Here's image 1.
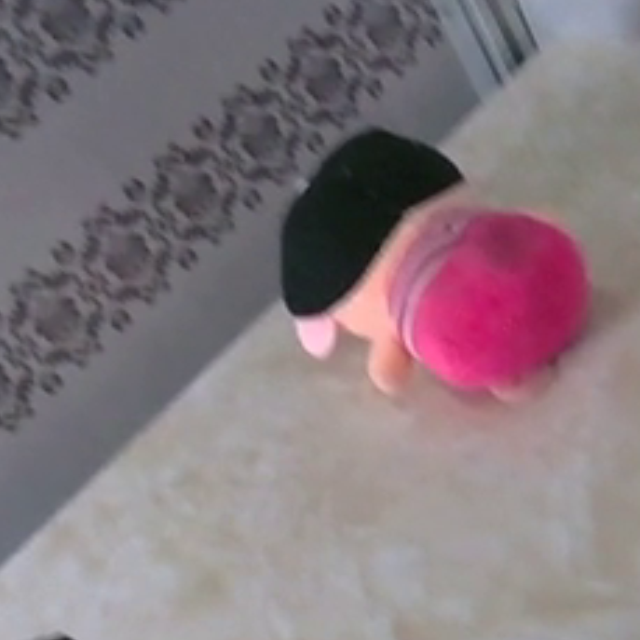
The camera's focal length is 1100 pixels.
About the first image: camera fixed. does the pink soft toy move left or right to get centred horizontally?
left
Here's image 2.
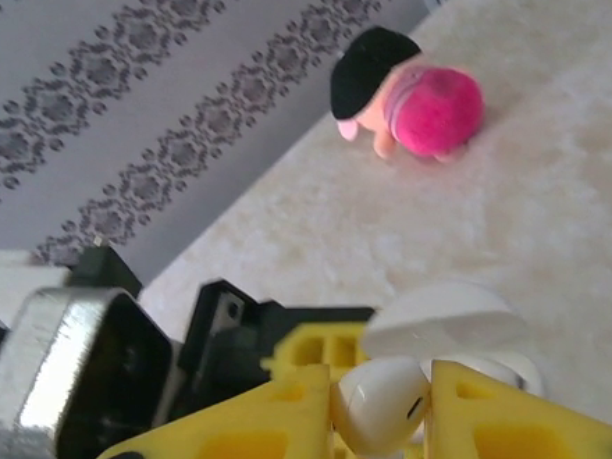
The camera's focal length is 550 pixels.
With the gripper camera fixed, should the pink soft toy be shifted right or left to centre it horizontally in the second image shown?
left
